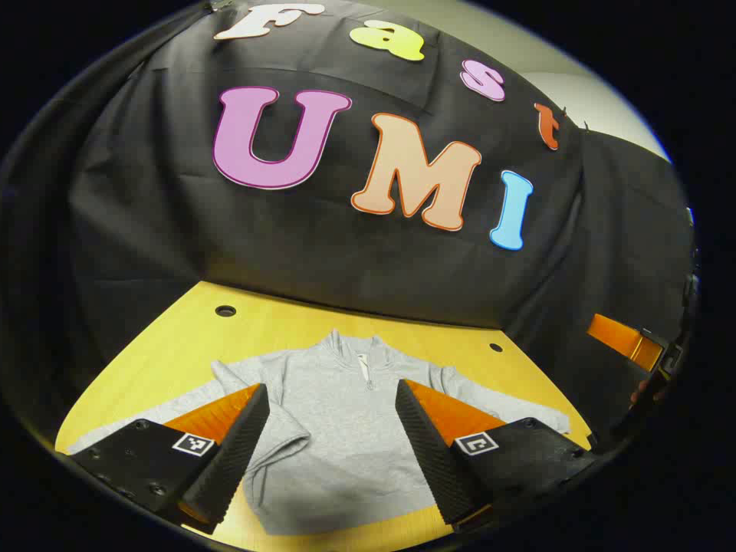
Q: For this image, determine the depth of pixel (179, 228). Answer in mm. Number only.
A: 530
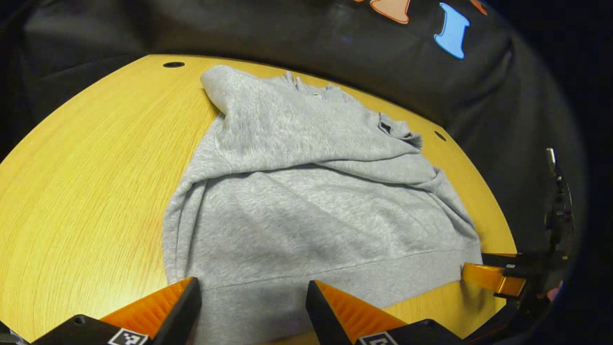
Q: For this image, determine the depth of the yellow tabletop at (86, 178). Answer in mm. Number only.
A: 139
